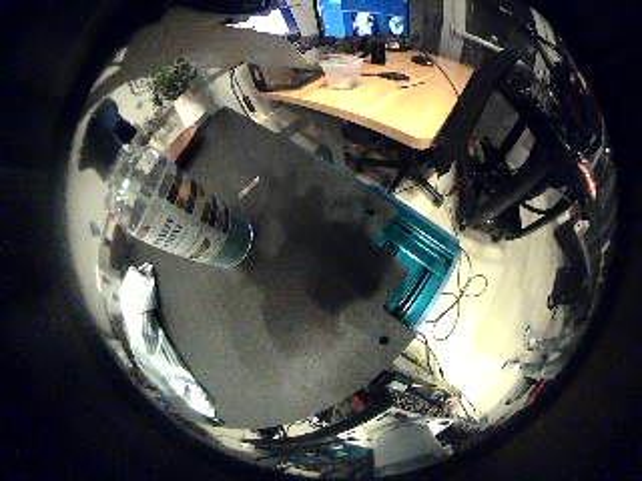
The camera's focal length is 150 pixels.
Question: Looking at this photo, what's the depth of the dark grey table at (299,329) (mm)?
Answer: 114

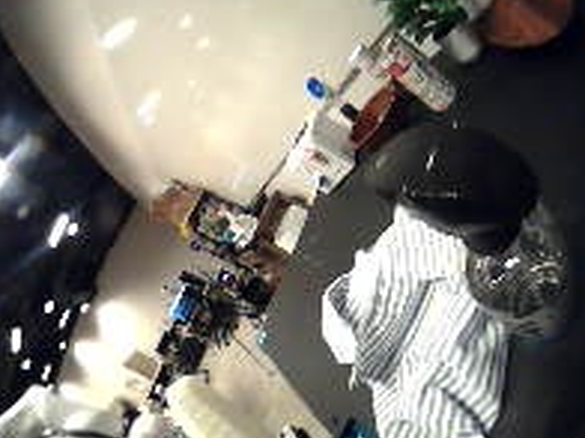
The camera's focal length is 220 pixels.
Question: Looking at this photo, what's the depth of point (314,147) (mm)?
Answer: 688

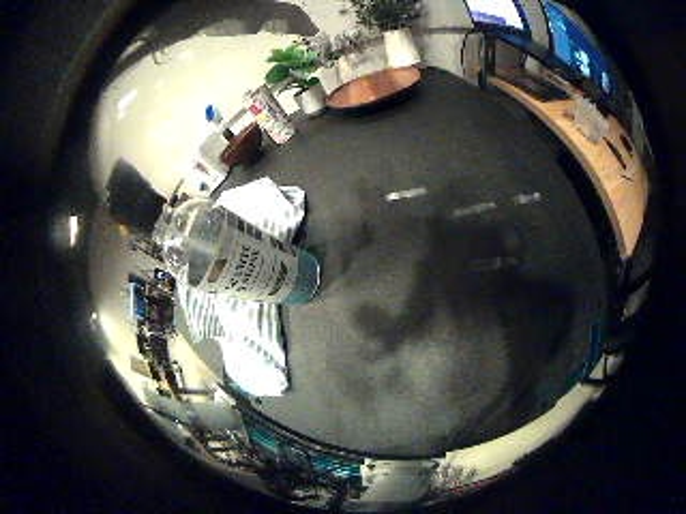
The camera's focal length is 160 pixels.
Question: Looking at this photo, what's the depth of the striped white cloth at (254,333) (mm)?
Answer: 140

